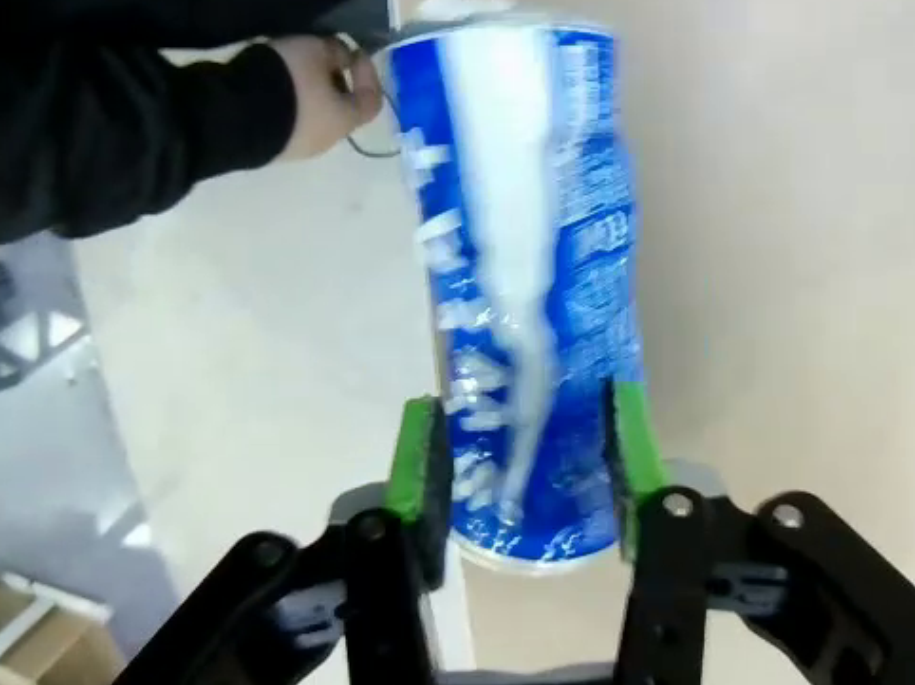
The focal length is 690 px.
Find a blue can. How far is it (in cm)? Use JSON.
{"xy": [515, 158], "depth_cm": 13.1}
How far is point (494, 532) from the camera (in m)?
0.150
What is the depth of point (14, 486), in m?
1.521
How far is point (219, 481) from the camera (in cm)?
131.7
